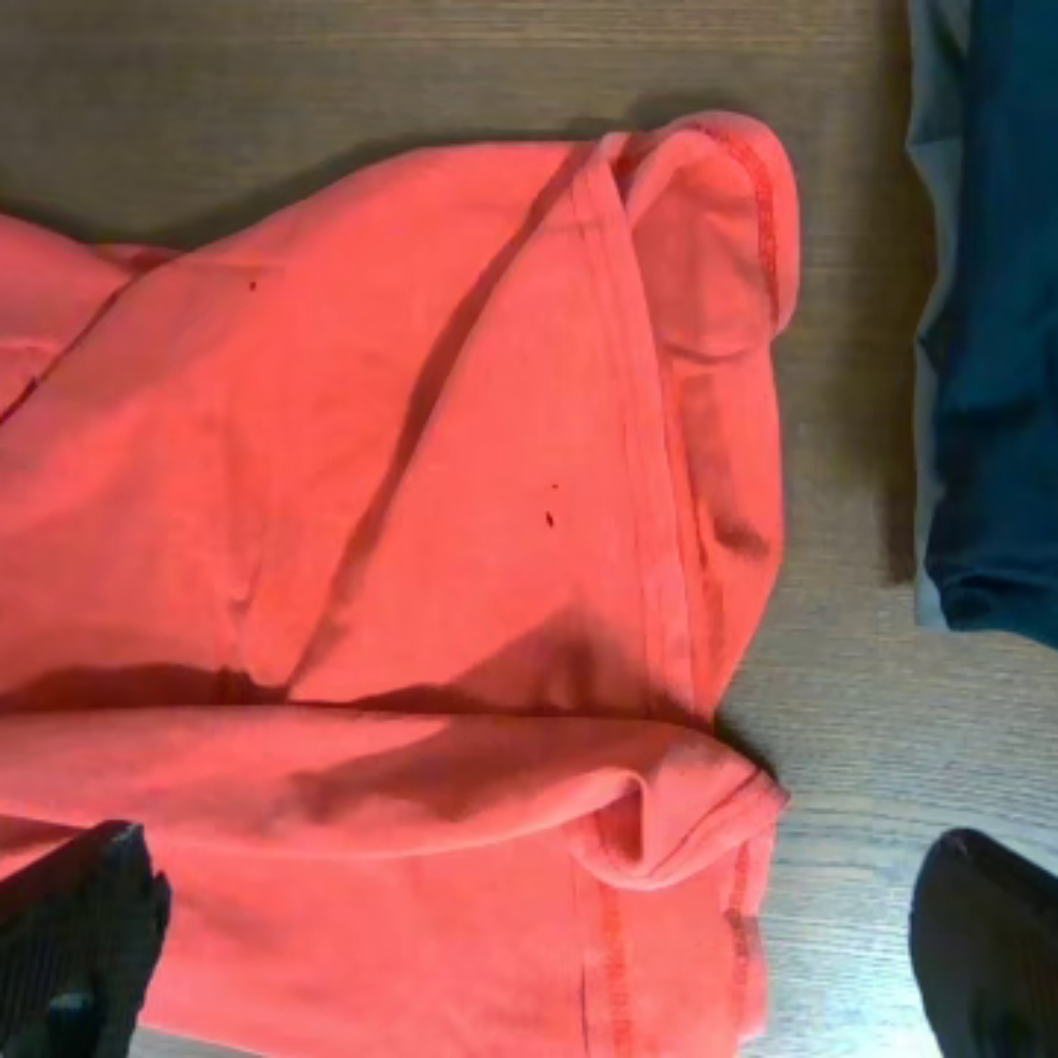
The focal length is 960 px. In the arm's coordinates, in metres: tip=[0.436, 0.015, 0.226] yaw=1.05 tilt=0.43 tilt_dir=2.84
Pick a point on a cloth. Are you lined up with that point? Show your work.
Cloth: at (245, 542)
Going straight down, the gripper lands at: (606, 625)
Offset right in the picture ≈ -0.124 m
Offset up in the picture ≈ 0.026 m
Picture right, in the arm's axes = (cos(yaw), sin(yaw)) = (cos(1.05), sin(1.05)) = (0.498, 0.867)
Picture up, in the arm's axes = (-sin(yaw), cos(yaw)) = (-0.867, 0.498)
Move = offset right * picture right + offset up * picture up = -0.124 * (0.498, 0.867) + 0.026 * (-0.867, 0.498) = (-0.084, -0.095) m
New position = tip + move = (0.436, 0.015) + (-0.084, -0.095) = (0.352, -0.080) m
Length of the move = sqrt((-0.084)^2 + (-0.095)^2) = 0.127 m
Lined up (within 0.02 m)? 0.127 >= 0.02, so no
